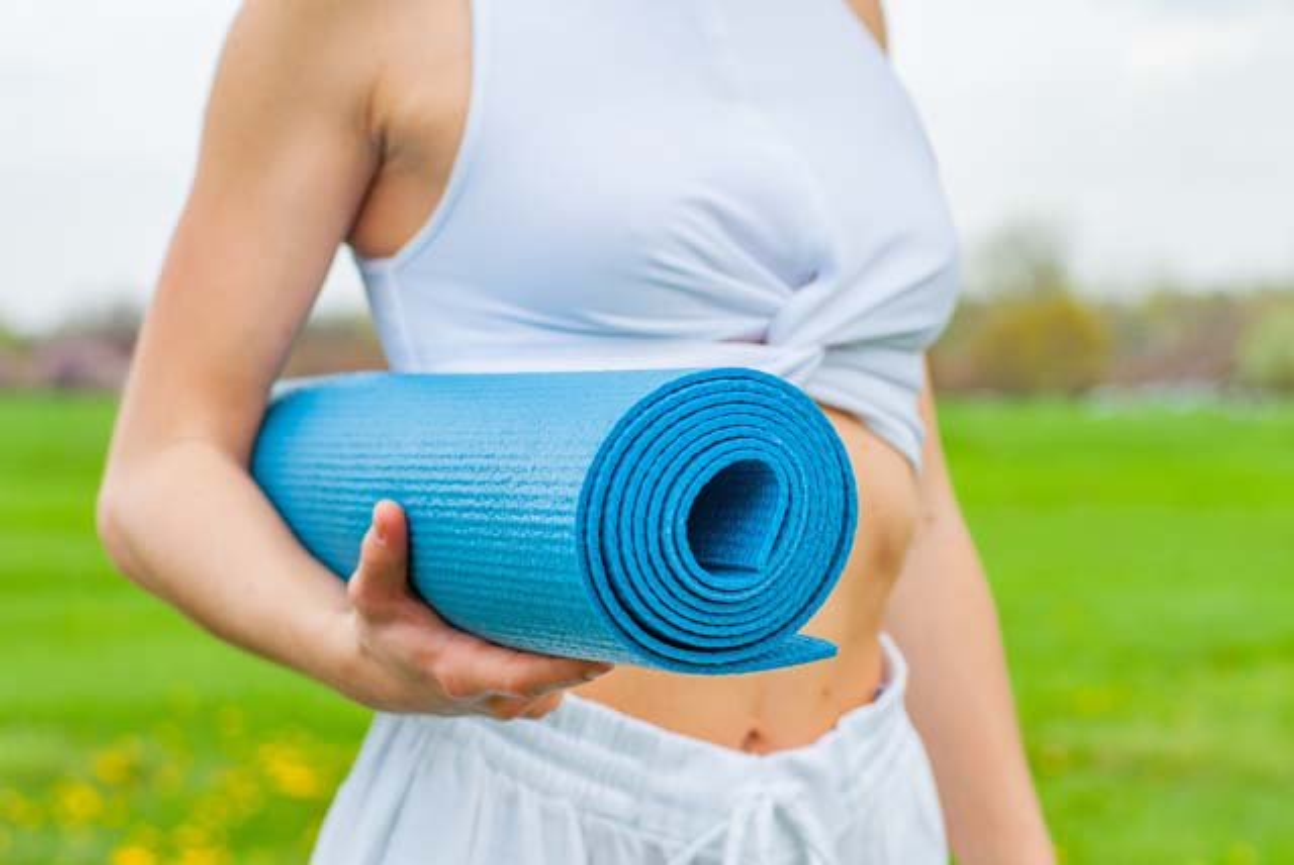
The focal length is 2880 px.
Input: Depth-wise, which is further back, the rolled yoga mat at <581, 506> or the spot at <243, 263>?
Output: In this photo, of the rolled yoga mat at <581, 506> and the spot at <243, 263>, the more distant one is the spot at <243, 263>.
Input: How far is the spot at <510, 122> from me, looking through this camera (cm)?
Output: The distance between the lens and the spot at <510, 122> is 206.1cm.
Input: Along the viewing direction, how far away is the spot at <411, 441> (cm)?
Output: The spot at <411, 441> appears at a camera distance of 187.0cm.
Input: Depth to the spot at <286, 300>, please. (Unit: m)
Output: The camera is separated from the spot at <286, 300> by 2.100m.
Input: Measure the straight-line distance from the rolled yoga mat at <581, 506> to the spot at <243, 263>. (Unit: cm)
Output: The 3D distance between the rolled yoga mat at <581, 506> and the spot at <243, 263> comes to 52.1cm.
